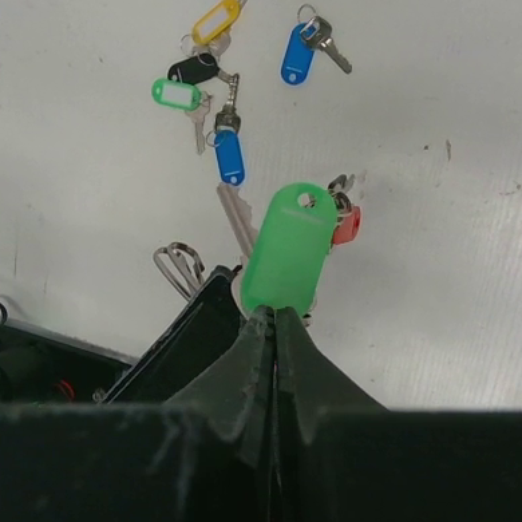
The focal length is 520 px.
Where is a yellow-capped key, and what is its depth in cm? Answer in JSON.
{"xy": [224, 14], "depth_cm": 43.2}
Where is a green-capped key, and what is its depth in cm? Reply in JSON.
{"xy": [174, 94], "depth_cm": 45.4}
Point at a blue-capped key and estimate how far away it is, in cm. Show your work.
Position in the image: (230, 161)
Edge pixels: (225, 131), (234, 185)
Span in pixels = √((234 − 225)² + (185 − 131)²) = 55 px
True span ≈ 4.6 cm
Distance from the camera = focal length × true span / span in pixels = 520 × 4.6 / 55 = 43.5 cm
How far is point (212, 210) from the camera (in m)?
0.46
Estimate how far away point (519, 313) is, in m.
0.39
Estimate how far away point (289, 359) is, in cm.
10.3
